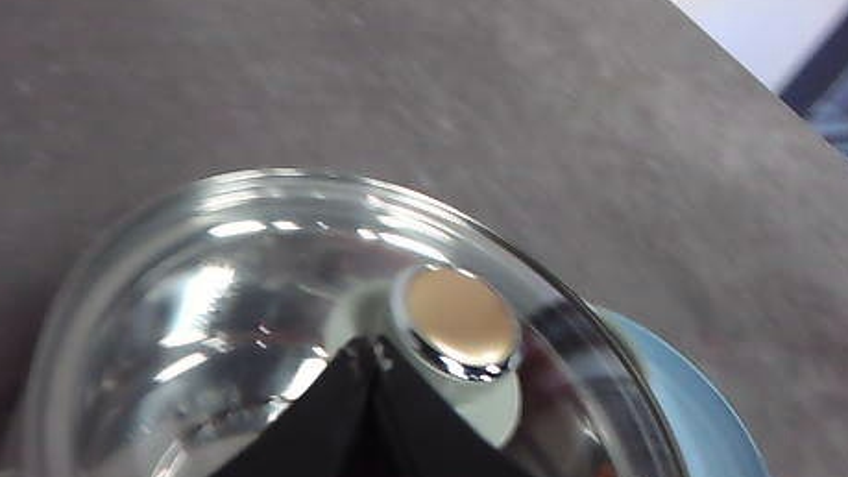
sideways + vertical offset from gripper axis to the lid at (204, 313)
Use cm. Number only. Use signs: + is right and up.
(-6.9, -9.8)
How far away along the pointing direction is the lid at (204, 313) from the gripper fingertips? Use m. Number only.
0.197
